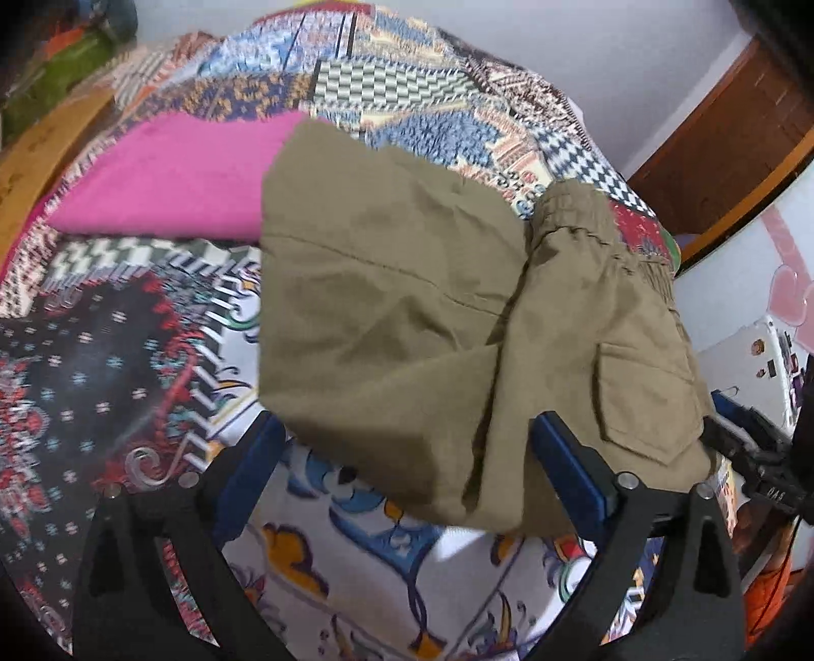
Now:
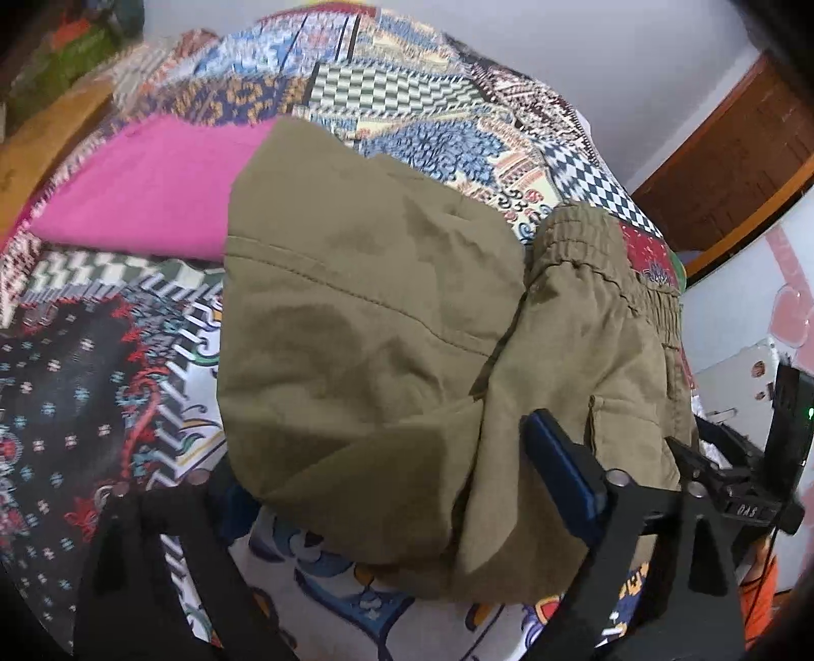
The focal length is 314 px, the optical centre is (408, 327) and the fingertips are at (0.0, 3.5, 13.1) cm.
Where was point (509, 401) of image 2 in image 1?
[521, 355]
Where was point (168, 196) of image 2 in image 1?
[189, 185]
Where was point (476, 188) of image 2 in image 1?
[476, 170]
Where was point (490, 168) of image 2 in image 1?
[488, 152]
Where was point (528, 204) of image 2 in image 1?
[525, 184]
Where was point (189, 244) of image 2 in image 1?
[215, 225]
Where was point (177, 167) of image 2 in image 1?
[195, 159]
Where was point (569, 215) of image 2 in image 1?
[562, 190]
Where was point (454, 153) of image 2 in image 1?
[454, 140]
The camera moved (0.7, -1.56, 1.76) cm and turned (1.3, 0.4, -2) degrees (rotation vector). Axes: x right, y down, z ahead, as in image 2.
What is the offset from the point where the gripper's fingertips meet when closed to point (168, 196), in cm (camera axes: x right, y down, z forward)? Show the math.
In image 1: (189, 185)
Lens distortion: too large to triangulate
Depth ≈ 14.2 cm
Right of the camera ≈ -15.3 cm
Down from the camera ≈ -8.4 cm
Offset = (right, down, depth) - fingertips = (-15.3, -8.4, 14.2) - (0.0, 3.5, 13.1) = (-15.3, -11.9, 1.1) cm
Would closing now pinch that exact spot? no
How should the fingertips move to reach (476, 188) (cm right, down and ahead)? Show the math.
In image 1: (476, 170)
Lens distortion: too large to triangulate
Depth ≈ 18.9 cm
Right of the camera ≈ 4.5 cm
Down from the camera ≈ -9.2 cm
Offset = (right, down, depth) - fingertips = (4.5, -9.2, 18.9) - (0.0, 3.5, 13.1) = (4.5, -12.7, 5.8) cm
Would closing now pinch that exact spot? no
